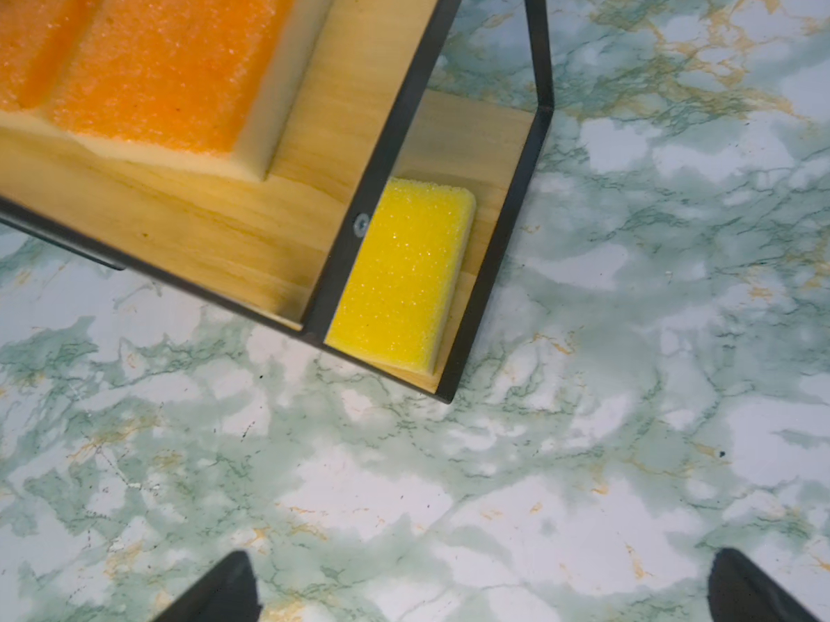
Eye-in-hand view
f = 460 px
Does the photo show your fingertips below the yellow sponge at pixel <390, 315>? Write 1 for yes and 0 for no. 1
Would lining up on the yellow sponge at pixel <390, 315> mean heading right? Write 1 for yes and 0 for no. 0
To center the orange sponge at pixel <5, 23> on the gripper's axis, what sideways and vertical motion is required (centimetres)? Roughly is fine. Left 17 centimetres, up 10 centimetres
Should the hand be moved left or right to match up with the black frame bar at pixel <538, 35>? Right
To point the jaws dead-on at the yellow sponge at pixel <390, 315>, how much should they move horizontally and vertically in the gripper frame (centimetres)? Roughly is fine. Left 5 centimetres, down 4 centimetres
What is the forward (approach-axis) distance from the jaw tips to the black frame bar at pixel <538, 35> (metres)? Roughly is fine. 0.25 metres
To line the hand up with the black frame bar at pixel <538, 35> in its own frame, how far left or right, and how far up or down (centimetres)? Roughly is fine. Right 4 centimetres, up 10 centimetres
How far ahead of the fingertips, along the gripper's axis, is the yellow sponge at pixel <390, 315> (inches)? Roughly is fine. 8 inches
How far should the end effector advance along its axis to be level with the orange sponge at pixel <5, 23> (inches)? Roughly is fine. 5 inches
